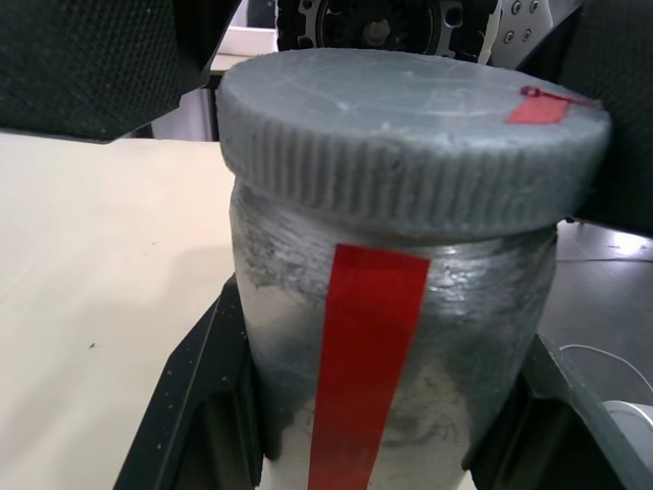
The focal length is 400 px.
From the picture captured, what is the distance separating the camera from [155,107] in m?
0.065

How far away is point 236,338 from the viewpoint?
6.4 cm

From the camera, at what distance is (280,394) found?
6.1cm

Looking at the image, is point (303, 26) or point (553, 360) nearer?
point (553, 360)

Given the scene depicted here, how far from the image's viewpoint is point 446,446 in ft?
0.200

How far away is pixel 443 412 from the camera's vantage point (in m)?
0.057

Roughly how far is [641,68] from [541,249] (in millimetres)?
28

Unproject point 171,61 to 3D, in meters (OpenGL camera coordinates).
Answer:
(-0.025, 0.030, -0.066)

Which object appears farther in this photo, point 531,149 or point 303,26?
point 303,26

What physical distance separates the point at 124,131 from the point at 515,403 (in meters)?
0.075

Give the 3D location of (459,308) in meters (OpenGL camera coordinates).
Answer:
(0.018, -0.009, -0.055)

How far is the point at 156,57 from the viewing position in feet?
0.205

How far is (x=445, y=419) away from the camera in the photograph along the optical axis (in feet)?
0.189

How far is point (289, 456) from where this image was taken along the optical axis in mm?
65

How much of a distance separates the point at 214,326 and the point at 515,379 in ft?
0.159

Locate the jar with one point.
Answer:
(392, 337)
